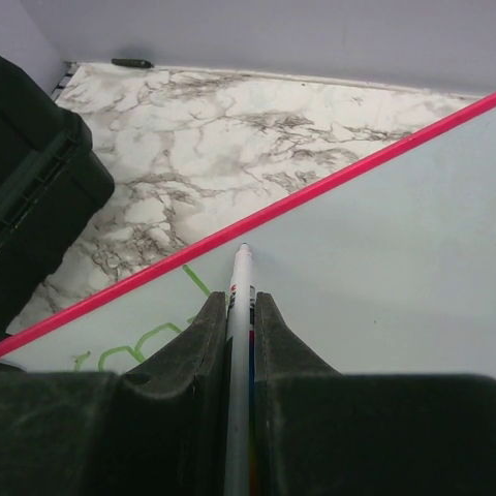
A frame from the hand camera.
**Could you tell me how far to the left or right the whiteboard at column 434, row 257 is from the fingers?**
About 100mm right, I think.

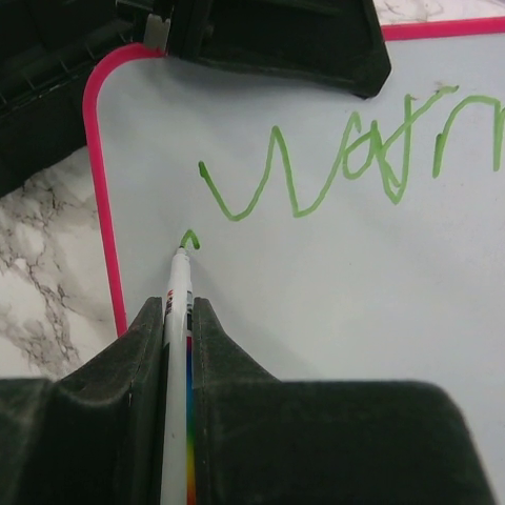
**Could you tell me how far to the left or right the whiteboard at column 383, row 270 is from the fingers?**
About 91mm right, I think.

